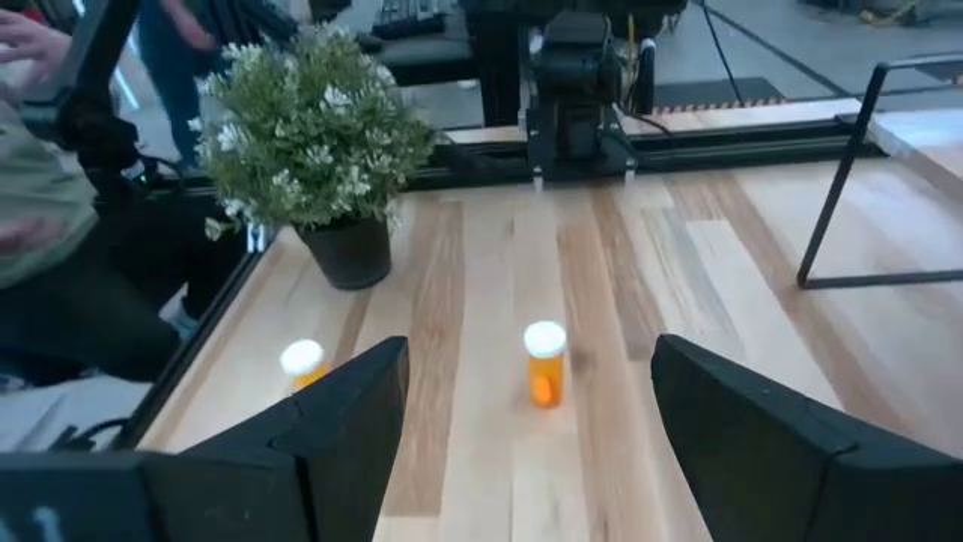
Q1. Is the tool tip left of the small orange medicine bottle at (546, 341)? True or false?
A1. true

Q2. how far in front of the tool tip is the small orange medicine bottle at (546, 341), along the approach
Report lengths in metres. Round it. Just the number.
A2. 0.18

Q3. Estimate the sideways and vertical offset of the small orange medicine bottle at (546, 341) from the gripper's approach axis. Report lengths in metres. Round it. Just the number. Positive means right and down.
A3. 0.03, 0.09

